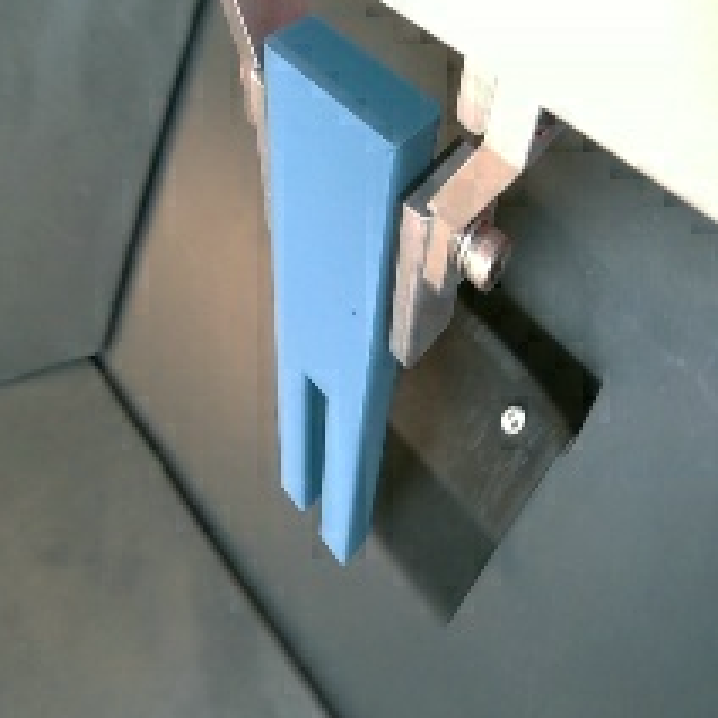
(1) Need to know if point (x=282, y=296) is further from the camera than point (x=296, y=672).
Solution: No
(2) Where along the depth axis is point (x=560, y=340), counting from the camera, in metres?
Solution: Approximately 0.249 m
(3) What distance is point (x=489, y=455) from the camera at, in metres?
Solution: Approximately 0.264 m
(4) Say which is nearer to the lens: point (x=25, y=316) or point (x=679, y=618).
Solution: Point (x=679, y=618)
(5) What's the length of the vector from point (x=679, y=618) to point (x=658, y=506), in metres?
Solution: Approximately 0.038 m
